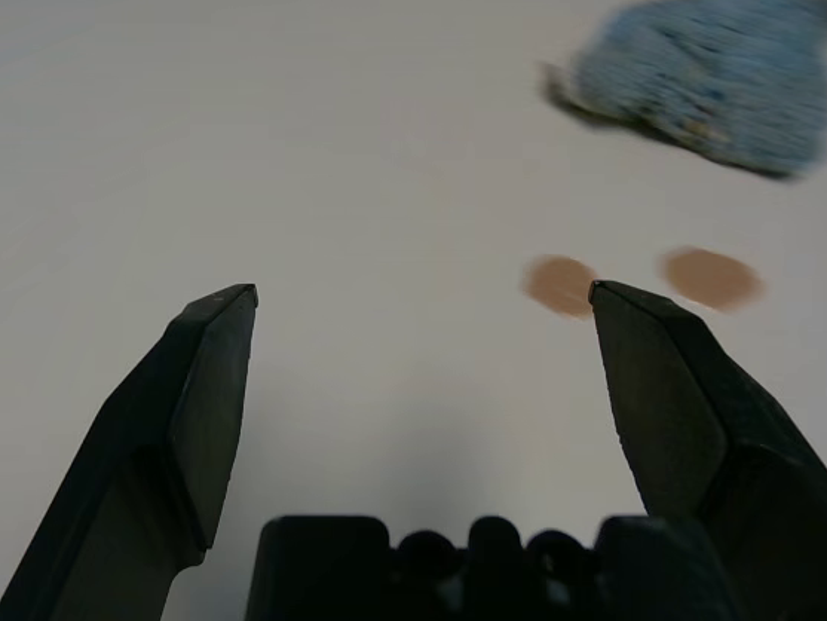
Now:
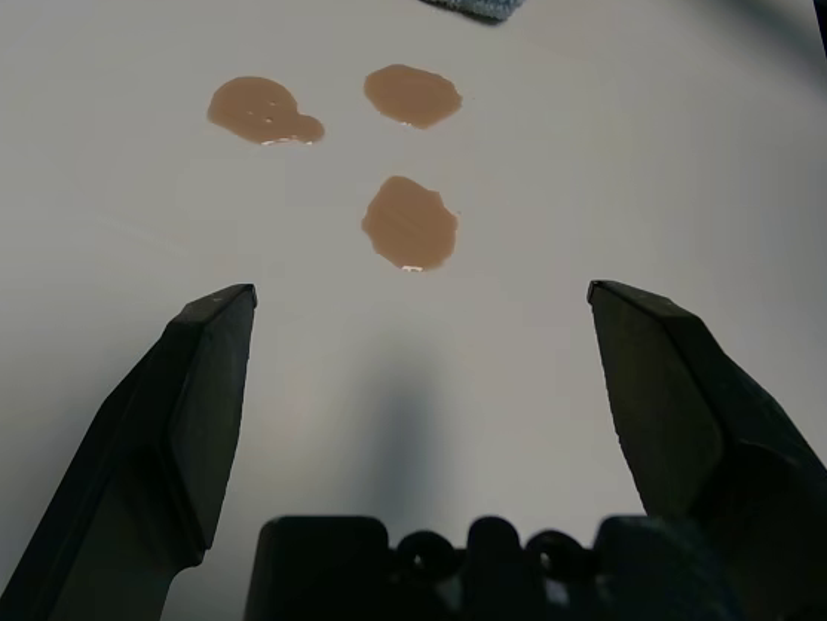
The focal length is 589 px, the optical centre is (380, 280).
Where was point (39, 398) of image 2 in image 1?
[388, 501]
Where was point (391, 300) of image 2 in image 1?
hidden
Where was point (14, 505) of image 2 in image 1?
hidden
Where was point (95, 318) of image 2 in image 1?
[429, 440]
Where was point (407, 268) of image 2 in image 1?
hidden
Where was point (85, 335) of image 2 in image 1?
[421, 453]
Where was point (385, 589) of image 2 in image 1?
on the gripper
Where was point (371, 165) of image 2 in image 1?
hidden
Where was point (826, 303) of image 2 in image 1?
out of view
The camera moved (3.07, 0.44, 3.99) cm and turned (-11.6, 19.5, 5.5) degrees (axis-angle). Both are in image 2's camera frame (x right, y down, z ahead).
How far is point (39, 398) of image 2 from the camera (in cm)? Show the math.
Match in image 1: (388, 501)
Lens distortion: small
Corrected for the turn = (388, 501) rotated by (11.6, -19.5, -5.5) degrees = (201, 387)
Disparity in x = 201 - 39 = 162 px
Pixels from centre = 201 - 380 = -179 px
Depth = (focal length * move right - pixels from centre * move ahead) / disparity = (589 * 3.07 - (-179) * 3.99) / 162 = (1808.23 - (-714.21)) / 162 = 2522.44 / 162 = 15.6 cm
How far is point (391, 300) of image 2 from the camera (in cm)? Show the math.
Match in image 1: hidden, so can't triangulate
Depth: about 19.7 cm
